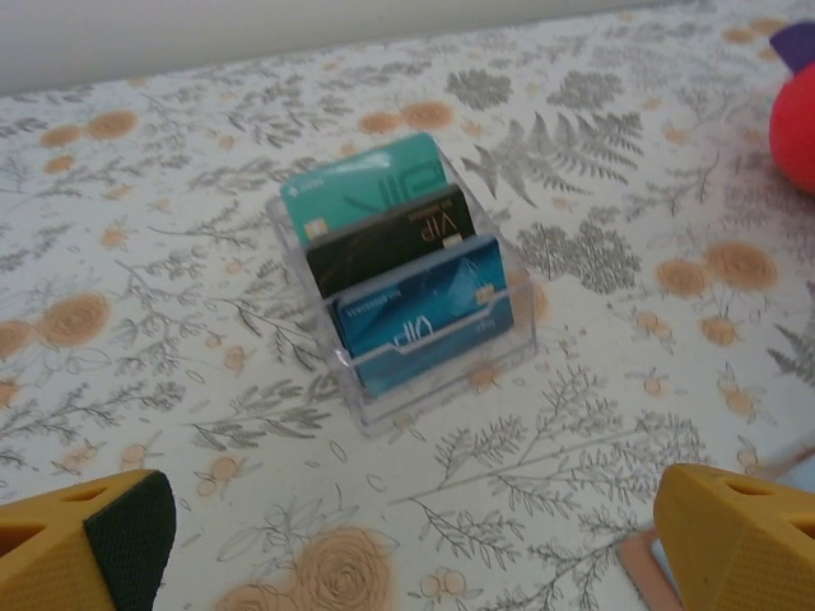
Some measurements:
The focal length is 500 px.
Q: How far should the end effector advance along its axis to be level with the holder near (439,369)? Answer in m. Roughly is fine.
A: 0.15 metres
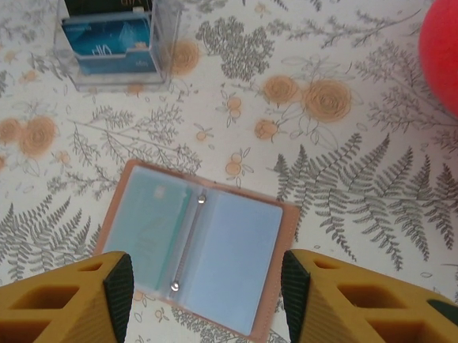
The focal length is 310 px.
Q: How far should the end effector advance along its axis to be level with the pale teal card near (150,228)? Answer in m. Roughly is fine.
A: 0.14 metres
